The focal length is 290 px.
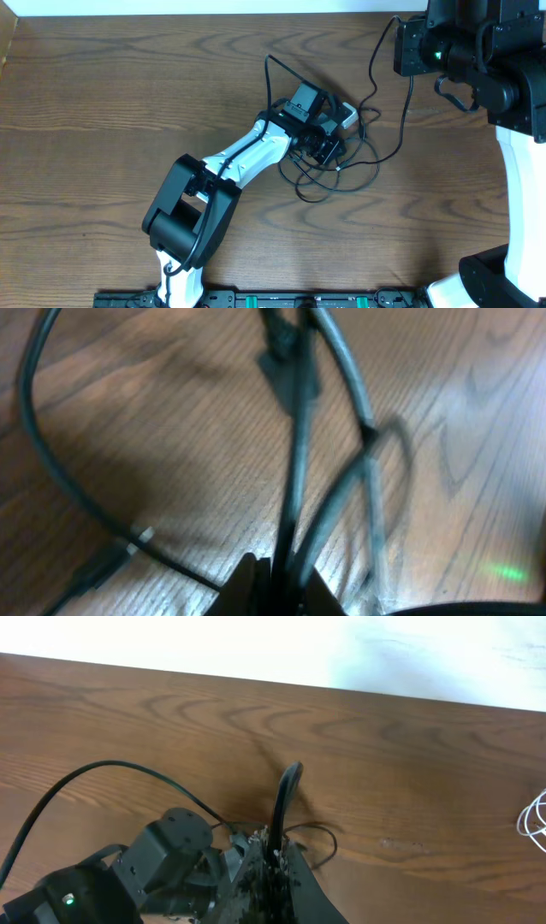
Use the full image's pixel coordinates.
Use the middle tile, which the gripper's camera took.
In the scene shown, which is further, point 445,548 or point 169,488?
point 445,548

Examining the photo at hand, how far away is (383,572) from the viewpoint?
0.194 metres

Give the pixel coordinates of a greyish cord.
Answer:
(347, 380)

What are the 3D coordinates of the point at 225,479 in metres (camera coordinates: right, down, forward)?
(-0.025, 0.009, 0.155)

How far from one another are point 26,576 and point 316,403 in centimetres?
16.7

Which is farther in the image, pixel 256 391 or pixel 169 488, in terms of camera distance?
pixel 256 391

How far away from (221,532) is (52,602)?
7.4 centimetres

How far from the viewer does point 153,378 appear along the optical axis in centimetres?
14.6

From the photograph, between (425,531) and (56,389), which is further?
(425,531)

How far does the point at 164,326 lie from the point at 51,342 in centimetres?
5.1

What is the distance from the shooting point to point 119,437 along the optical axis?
13.6 cm

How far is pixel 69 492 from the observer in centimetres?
12.4

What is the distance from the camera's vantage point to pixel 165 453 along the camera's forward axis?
0.472 ft

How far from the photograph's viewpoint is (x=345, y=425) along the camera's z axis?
0.644ft

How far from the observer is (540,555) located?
0.283 metres

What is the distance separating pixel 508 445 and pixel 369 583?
0.710ft

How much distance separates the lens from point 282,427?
0.574ft

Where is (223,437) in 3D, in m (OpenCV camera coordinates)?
(-0.026, -0.013, 0.158)
